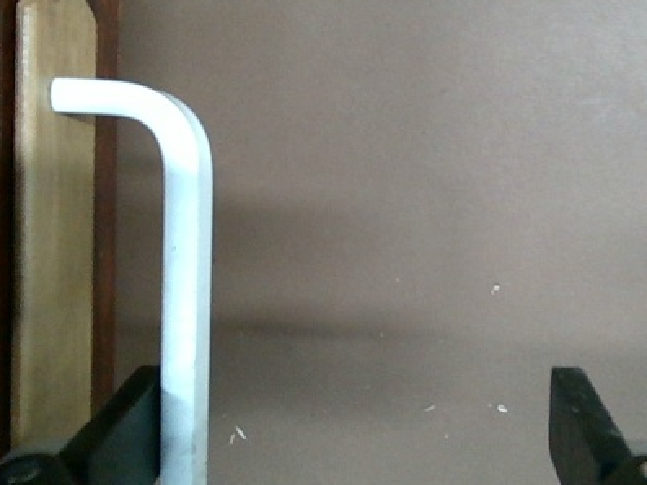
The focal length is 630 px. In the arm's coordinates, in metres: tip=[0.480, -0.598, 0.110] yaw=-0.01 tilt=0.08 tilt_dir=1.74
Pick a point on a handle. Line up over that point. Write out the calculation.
Handle: at (183, 308)
Where the gripper would land: (386, 304)
Offset right in the image: about -0.034 m
Offset up in the image: about 0.033 m
Image right, in the arm's axes = (cos(yaw), sin(yaw)) = (cos(-0.01), sin(-0.01)) = (1.000, -0.010)
Image up, in the arm's axes = (-sin(yaw), cos(yaw)) = (0.010, 1.000)
Move = offset right * image right + offset up * image up = -0.034 * (1.000, -0.010) + 0.033 * (0.010, 1.000) = (-0.034, 0.033) m
Goal = tip + move = (0.480, -0.598) + (-0.034, 0.033) = (0.446, -0.565) m
Distance to move = sqrt((-0.034)^2 + 0.033^2) = 0.047 m
Lined up to begin with (within 0.02 m)? 0.047 >= 0.02, so no
